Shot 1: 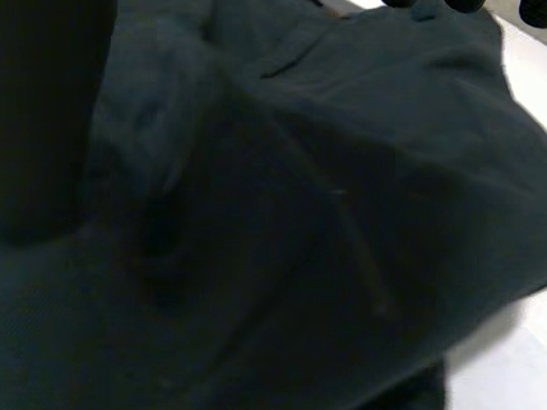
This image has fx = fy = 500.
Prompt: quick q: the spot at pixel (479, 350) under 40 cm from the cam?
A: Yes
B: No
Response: A

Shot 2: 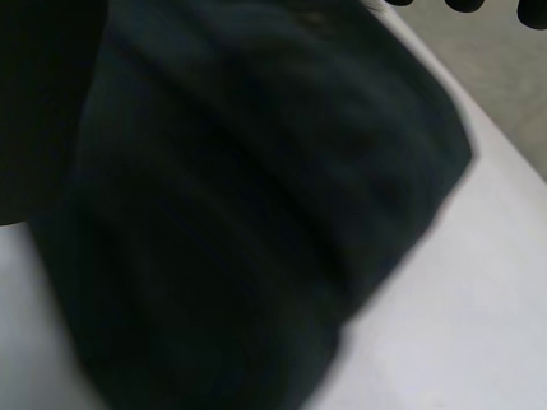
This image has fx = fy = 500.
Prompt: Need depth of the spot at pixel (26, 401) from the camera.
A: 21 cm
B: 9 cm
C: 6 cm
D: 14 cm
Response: D

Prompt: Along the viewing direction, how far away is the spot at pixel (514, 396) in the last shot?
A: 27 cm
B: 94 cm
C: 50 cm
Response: A

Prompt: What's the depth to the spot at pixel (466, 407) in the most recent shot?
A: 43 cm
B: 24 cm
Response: B

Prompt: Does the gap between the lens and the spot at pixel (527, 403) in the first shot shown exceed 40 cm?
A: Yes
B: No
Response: B

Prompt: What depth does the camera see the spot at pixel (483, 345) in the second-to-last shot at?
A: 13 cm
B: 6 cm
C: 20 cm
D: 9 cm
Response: C

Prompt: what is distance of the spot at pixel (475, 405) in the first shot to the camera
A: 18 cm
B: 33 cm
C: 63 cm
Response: A

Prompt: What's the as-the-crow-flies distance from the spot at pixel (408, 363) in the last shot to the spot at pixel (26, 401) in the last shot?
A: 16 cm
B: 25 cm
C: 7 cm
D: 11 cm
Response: A

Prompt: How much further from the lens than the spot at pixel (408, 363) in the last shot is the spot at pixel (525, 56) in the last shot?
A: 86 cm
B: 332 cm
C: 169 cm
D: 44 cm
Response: D

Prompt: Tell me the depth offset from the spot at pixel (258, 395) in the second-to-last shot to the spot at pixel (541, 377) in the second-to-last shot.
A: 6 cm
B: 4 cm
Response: A

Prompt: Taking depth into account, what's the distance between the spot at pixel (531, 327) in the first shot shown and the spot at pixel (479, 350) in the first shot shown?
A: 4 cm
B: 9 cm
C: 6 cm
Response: A

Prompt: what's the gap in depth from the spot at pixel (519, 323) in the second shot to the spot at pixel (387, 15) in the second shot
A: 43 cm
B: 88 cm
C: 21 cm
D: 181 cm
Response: A

